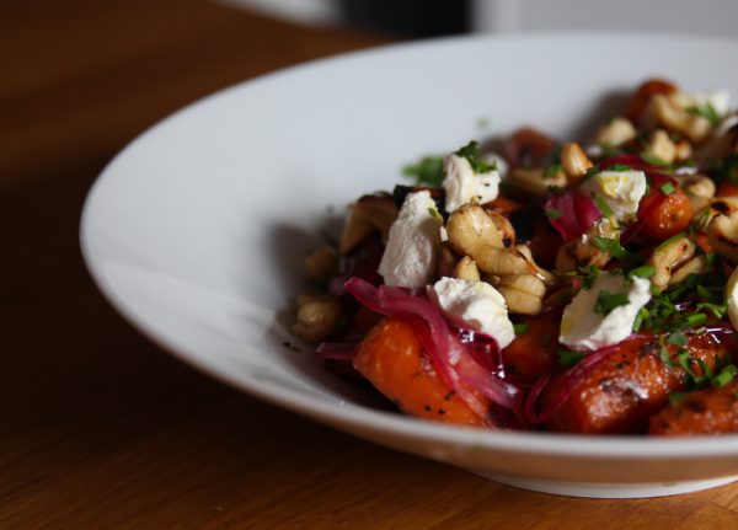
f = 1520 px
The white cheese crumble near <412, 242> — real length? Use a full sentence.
At full length, the white cheese crumble near <412, 242> measures close to 0.029 m.

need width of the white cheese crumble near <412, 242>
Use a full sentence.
The width across the white cheese crumble near <412, 242> works out to 0.015 m.

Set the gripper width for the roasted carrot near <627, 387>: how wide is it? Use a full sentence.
The width of the roasted carrot near <627, 387> is 0.022 m.

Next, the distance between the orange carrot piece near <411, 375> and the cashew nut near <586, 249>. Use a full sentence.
A straight line from the orange carrot piece near <411, 375> to the cashew nut near <586, 249> would be 0.067 m long.

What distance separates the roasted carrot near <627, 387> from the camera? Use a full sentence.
The roasted carrot near <627, 387> is at a depth of 0.411 m.

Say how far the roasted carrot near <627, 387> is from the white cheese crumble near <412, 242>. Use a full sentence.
The roasted carrot near <627, 387> and the white cheese crumble near <412, 242> sit about 0.081 m from each other.

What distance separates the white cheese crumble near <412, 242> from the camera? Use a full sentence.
The z-distance from the camera to the white cheese crumble near <412, 242> is 0.452 m.

